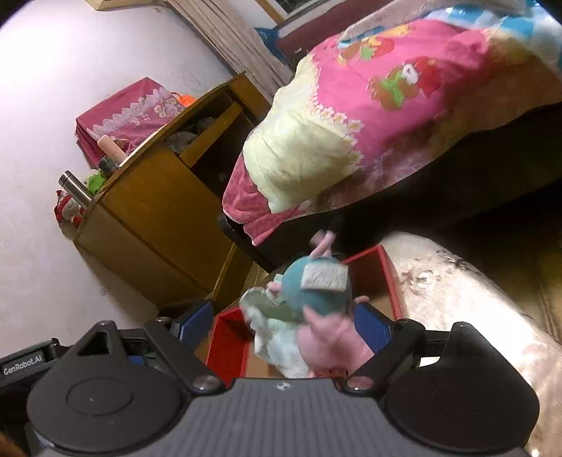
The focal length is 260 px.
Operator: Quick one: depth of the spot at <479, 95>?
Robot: about 243 millimetres
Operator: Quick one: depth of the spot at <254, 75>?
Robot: about 2193 millimetres
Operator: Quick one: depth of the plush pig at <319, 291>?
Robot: about 255 millimetres
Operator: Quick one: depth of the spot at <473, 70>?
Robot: about 215 millimetres
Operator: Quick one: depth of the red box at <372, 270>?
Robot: about 311 millimetres
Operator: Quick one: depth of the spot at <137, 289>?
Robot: about 1047 millimetres
